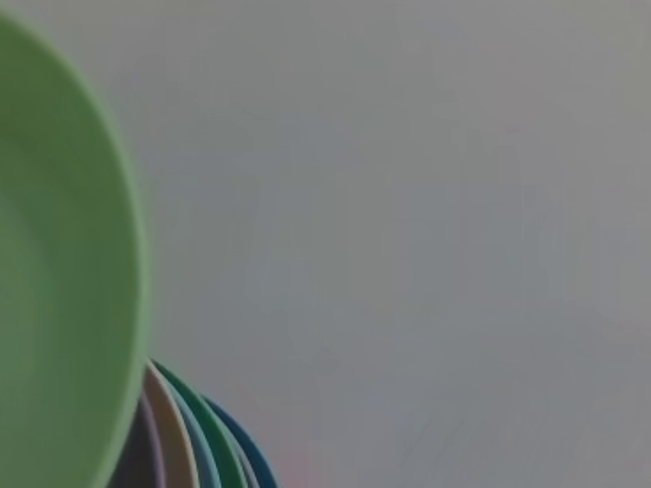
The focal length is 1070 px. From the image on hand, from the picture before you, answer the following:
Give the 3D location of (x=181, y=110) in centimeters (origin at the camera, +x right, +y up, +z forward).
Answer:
(-7.9, 7.3, 58.6)

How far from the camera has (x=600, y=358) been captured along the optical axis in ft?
1.67

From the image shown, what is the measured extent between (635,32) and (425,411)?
0.22m

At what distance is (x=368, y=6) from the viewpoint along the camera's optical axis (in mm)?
583

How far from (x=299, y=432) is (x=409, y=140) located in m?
0.16

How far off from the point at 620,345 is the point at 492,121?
130 millimetres

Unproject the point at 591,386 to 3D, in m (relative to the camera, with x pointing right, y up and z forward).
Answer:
(0.124, -0.067, 0.505)

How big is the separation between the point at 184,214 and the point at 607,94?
0.22 m

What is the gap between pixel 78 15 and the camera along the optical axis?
61.4cm

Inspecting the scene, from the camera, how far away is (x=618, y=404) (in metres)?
0.50

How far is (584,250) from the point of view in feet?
1.72

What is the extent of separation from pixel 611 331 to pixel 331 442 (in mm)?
143

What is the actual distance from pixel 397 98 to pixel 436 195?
0.06 metres

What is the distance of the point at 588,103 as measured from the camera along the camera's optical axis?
544 mm

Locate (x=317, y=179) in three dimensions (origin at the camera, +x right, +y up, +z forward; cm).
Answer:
(-0.4, 3.4, 56.0)

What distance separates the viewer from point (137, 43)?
60.2cm

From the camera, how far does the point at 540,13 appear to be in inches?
22.16

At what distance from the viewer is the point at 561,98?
21.56 inches
